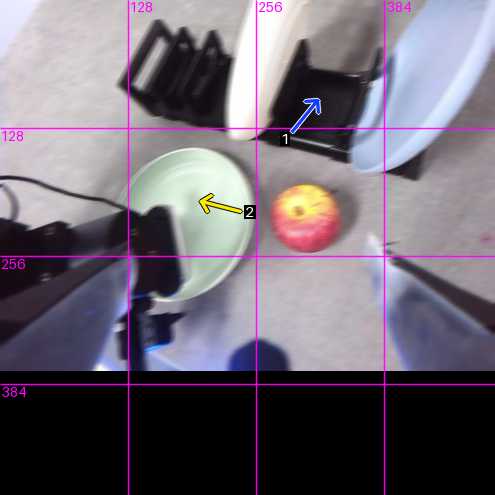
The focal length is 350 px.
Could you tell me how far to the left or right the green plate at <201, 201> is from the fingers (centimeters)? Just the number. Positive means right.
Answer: -7.0
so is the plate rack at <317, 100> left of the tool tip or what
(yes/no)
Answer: No
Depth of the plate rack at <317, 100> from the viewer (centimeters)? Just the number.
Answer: 46.6
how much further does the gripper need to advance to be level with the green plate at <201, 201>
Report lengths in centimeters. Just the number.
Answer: 31.7
